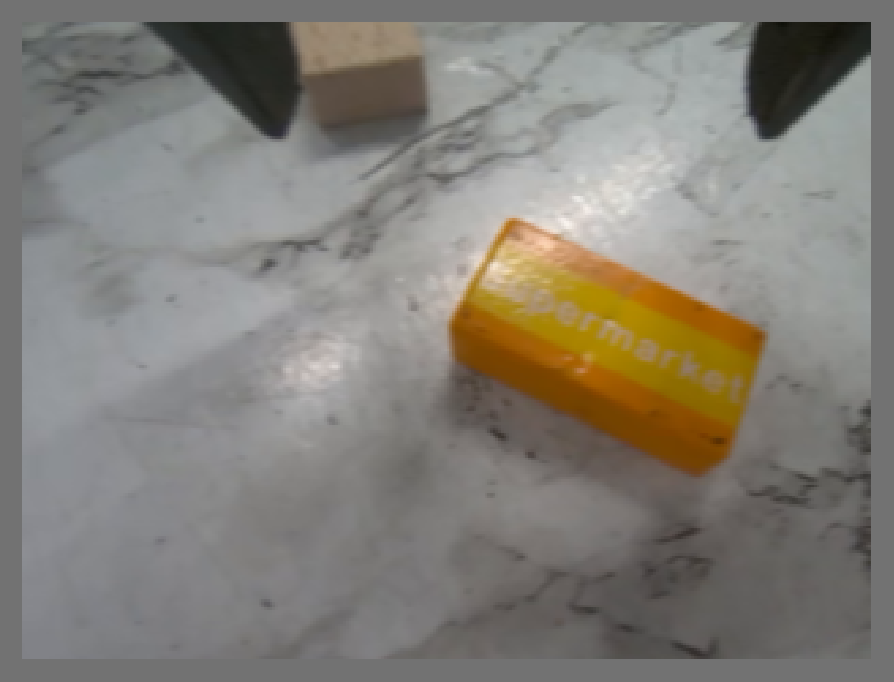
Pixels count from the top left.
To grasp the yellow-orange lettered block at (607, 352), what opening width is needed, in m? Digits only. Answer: 0.030
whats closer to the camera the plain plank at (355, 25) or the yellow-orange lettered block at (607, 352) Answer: yellow-orange lettered block
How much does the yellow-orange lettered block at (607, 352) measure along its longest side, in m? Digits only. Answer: 0.057
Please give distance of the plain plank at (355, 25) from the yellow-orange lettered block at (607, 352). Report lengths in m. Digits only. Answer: 0.100
